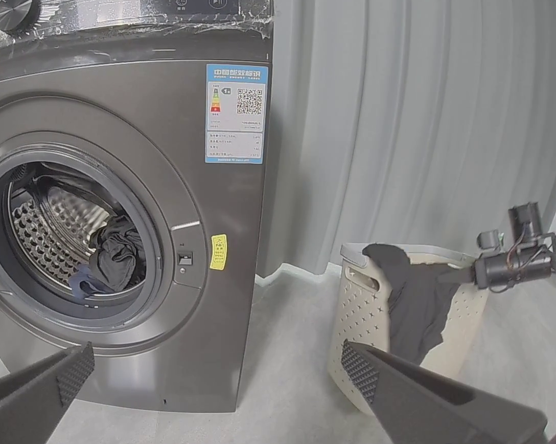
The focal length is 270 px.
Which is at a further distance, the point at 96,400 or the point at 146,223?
the point at 96,400

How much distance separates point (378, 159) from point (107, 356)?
3.400 feet

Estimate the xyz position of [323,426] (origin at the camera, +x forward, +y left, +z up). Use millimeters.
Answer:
(577, -138, -505)

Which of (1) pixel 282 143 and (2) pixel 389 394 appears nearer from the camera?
(2) pixel 389 394

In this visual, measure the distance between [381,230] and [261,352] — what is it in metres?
0.748

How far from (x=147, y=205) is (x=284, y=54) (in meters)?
0.676

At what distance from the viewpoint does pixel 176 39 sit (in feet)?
0.744

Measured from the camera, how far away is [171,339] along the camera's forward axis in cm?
40.8

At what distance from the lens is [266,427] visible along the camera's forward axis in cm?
55.3

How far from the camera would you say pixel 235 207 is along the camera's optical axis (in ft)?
1.076

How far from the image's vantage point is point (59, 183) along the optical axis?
1.723 feet

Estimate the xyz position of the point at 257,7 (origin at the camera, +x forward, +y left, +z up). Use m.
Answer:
(0.227, 0.010, 0.220)

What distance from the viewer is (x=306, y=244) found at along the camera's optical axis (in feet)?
3.673

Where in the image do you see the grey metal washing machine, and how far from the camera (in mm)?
(132,97), 243 mm

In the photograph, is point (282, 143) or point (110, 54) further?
point (282, 143)

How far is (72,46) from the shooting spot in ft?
0.647

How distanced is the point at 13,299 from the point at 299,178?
957 millimetres

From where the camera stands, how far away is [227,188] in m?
0.314
